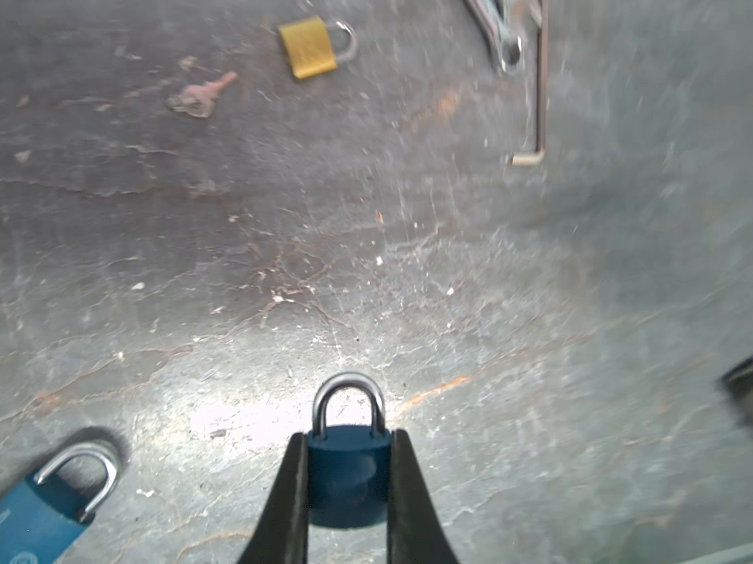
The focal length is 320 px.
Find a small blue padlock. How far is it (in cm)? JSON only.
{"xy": [34, 523], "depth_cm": 14.5}
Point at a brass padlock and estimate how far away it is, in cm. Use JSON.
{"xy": [313, 57], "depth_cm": 17.1}
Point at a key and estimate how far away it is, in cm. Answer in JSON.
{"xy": [194, 100], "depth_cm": 16.7}
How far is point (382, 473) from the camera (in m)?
0.086
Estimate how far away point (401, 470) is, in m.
0.076
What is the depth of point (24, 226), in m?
0.152
